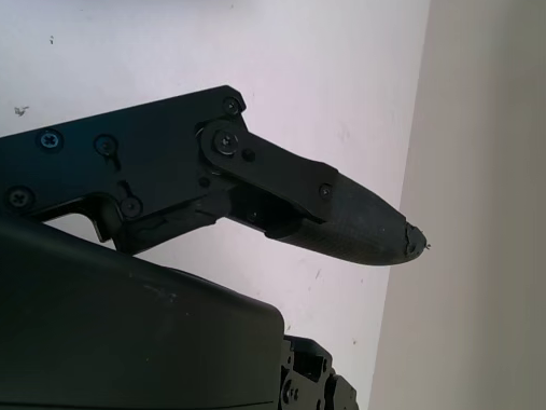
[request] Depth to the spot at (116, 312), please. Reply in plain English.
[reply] The depth is 63 millimetres.
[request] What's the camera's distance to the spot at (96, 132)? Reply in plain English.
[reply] Its depth is about 74 millimetres.
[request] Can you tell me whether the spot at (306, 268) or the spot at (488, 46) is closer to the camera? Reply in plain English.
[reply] The spot at (306, 268) is nearer.
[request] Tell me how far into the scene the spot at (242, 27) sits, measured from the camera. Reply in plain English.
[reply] The spot at (242, 27) sits about 297 millimetres away.
